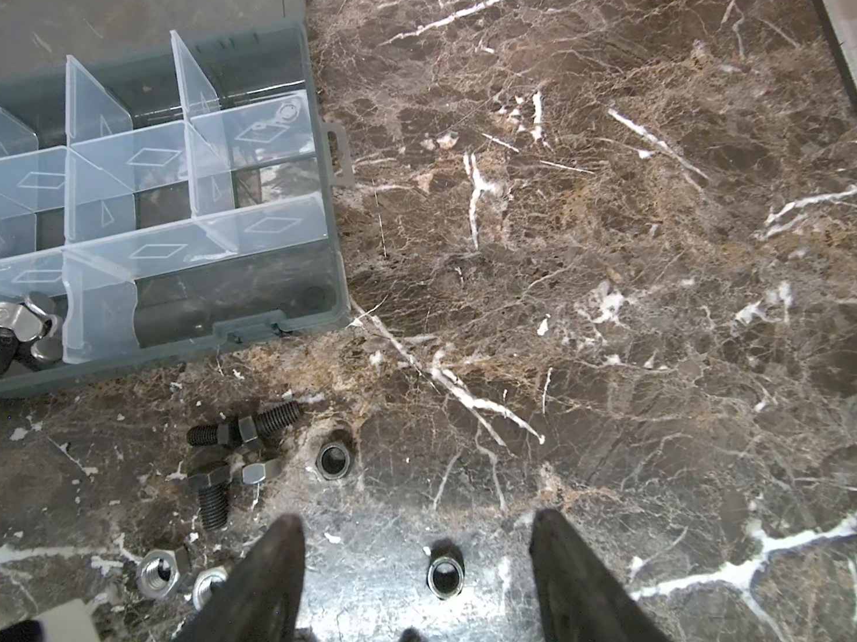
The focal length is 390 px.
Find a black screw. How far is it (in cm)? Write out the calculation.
Location: (208, 479)
Edge pixels: (205, 465), (225, 524)
Size in pixels = √((225 − 205)² + (524 − 465)²) = 62 px
True size ≈ 3.6 cm
Depth = focal length × true size ÷ size in pixels = 390 × 3.6 ÷ 62 = 22.6 cm
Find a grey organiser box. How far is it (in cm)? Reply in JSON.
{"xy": [127, 186], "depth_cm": 28.1}
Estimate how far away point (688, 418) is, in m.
0.247
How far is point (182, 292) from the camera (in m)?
0.273
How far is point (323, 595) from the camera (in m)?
0.232
